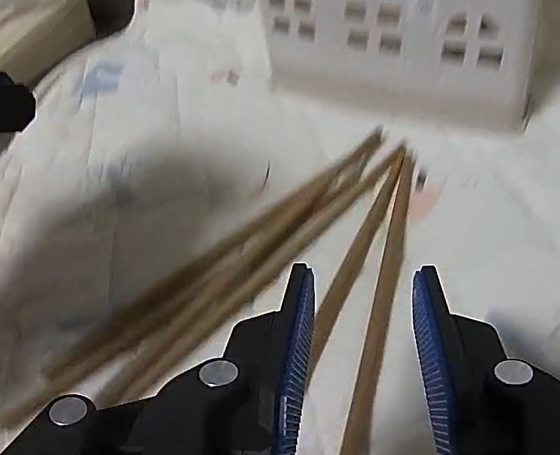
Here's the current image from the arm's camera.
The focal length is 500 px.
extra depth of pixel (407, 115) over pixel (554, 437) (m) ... 0.251
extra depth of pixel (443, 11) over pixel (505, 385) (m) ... 0.174
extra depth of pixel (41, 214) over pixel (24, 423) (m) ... 0.104
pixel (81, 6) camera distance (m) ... 0.505
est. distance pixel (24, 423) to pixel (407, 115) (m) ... 0.289
